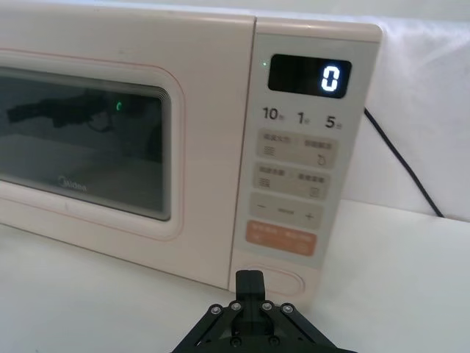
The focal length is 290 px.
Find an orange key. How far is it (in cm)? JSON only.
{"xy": [283, 238], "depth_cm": 26.1}
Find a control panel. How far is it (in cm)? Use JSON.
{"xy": [291, 281], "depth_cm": 27.8}
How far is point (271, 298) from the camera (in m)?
0.293
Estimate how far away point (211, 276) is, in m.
0.300
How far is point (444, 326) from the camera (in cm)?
29.2
